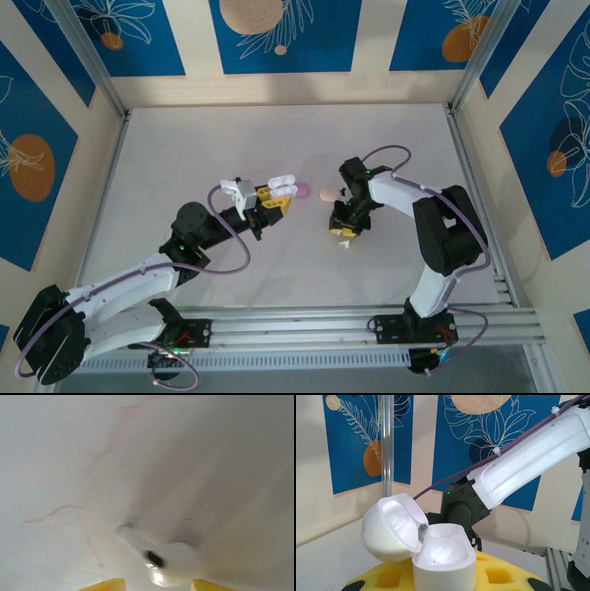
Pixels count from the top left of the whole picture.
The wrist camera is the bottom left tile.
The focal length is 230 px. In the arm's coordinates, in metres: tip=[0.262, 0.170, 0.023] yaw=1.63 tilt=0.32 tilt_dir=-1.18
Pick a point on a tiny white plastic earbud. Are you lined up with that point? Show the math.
Tiny white plastic earbud: pixel (166, 561)
Going straight down, the gripper lands at: (162, 578)
Offset right in the image ≈ 0.002 m
Offset up in the image ≈ 0.009 m
Image right, in the arm's axes = (cos(yaw), sin(yaw)) = (cos(1.63), sin(1.63)) = (-0.059, 0.998)
Image up, in the arm's axes = (-sin(yaw), cos(yaw)) = (-0.998, -0.059)
Move = offset right × image right + offset up × image up = 0.002 × (-0.059, 0.998) + 0.009 × (-0.998, -0.059) = (-0.009, 0.001) m
New position = tip + move = (0.262, 0.170) + (-0.009, 0.001) = (0.253, 0.171) m
Length of the move = √((-0.009)² + 0.001²) = 0.009 m
Lined up (within 0.02 m)? 0.009 < 0.02, so yes
